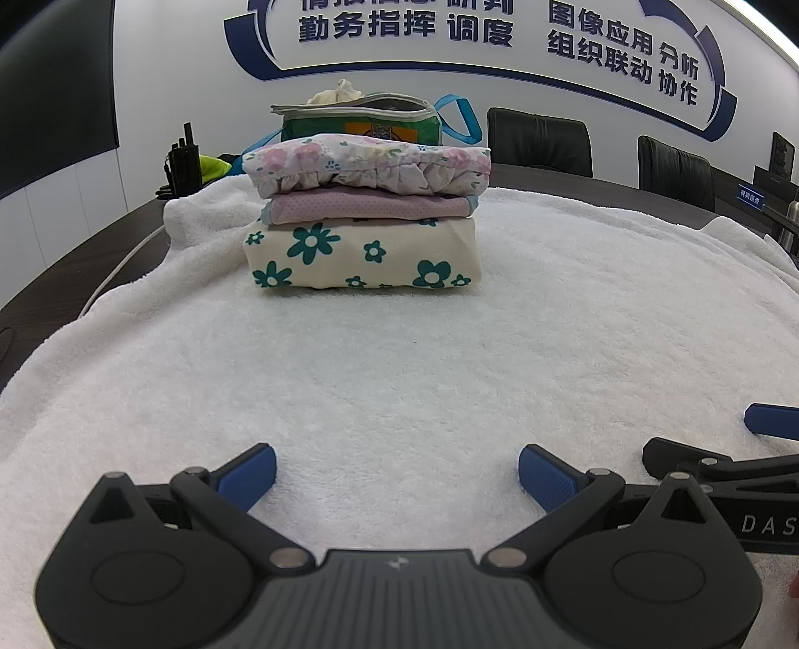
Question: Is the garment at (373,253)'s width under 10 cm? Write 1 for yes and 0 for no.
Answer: 1

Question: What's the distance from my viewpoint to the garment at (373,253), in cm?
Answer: 23.6 cm

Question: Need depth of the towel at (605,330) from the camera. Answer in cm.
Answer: 23.1 cm

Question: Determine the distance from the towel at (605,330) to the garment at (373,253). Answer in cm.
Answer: 17.0 cm

